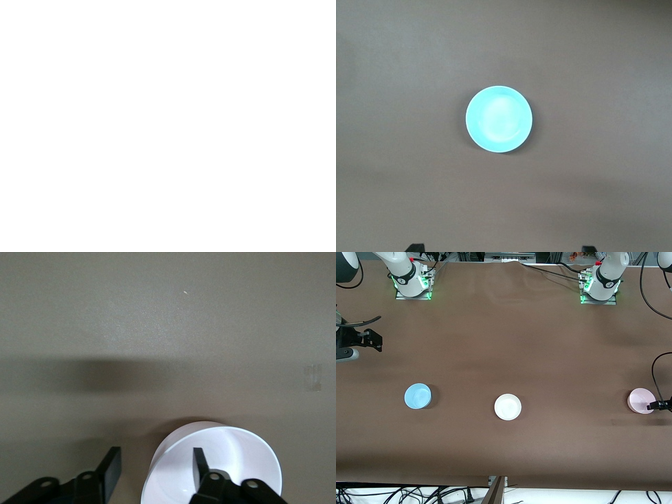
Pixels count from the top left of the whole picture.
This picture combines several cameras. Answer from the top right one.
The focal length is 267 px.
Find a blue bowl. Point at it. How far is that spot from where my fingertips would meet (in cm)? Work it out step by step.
Where the fingertips would meet: pixel (505, 251), depth: about 16.4 cm
Blue bowl: pixel (499, 119), depth: about 51.8 cm
Ahead = object depth - fingertip depth = 51.8 - 16.4 = 35.4 cm
Right of the fingertips: about -3.6 cm
Down from the fingertips: about -12.8 cm
Total distance = sqrt(ahead^2 + right^2 + down^2) = sqrt(35.4^2 + (-3.6)^2 + (-12.8)^2) = 37.8 cm
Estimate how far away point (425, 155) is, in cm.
53.4
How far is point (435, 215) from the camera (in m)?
0.554
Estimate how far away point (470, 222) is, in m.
0.558
